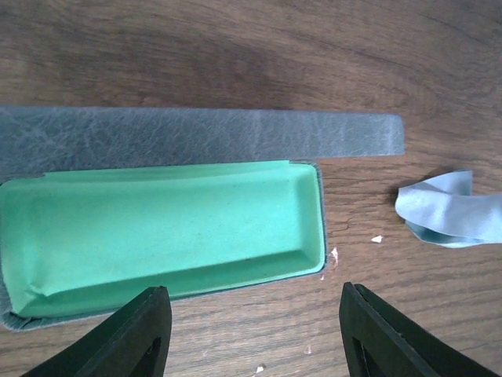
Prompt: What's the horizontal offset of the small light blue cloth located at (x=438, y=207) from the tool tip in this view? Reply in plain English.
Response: The sideways correction needed to align the end effector with the small light blue cloth is 13.0 centimetres right.

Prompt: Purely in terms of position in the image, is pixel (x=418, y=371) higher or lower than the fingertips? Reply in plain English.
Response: In the image, pixel (x=418, y=371) appears lower than the fingertips.

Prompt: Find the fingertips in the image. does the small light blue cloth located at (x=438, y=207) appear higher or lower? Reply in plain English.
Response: In the image, the small light blue cloth located at (x=438, y=207) appears higher than the fingertips.

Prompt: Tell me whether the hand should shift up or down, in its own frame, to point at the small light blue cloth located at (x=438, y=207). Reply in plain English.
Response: To aim directly at the small light blue cloth located at (x=438, y=207), the end effector must shift, in its own frame, down.

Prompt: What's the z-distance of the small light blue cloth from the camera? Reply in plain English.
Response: The small light blue cloth appears at a camera distance of 21.7 centimetres.

